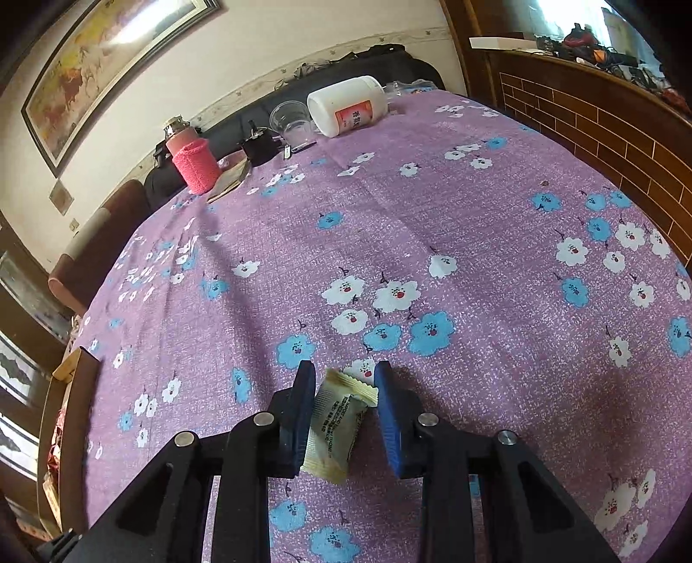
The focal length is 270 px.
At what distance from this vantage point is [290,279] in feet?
0.649

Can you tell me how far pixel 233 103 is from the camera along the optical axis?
1.170m

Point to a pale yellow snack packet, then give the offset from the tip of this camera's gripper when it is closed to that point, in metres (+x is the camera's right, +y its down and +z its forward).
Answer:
(335, 426), offset (-0.004, 0.019, -0.023)

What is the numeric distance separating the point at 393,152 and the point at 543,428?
0.290m

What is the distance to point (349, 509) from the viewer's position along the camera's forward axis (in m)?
0.092

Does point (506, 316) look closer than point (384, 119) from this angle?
Yes

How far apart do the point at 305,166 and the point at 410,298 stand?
0.883ft

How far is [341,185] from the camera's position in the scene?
257mm

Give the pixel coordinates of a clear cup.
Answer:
(290,116)

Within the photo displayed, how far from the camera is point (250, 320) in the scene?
18.4 cm

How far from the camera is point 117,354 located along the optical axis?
9.56 inches

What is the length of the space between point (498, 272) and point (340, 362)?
0.105 metres

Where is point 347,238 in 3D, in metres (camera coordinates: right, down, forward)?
(0.005, -0.047, 0.202)

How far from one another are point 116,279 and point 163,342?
0.379 metres

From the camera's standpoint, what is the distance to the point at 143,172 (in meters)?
1.350

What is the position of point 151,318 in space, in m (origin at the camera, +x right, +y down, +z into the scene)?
(-0.220, 0.023, 0.248)

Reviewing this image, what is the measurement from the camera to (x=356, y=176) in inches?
10.18

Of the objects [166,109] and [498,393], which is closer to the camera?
[498,393]

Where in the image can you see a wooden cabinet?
[605, 124]

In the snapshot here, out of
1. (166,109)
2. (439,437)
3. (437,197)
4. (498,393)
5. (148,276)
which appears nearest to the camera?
(439,437)
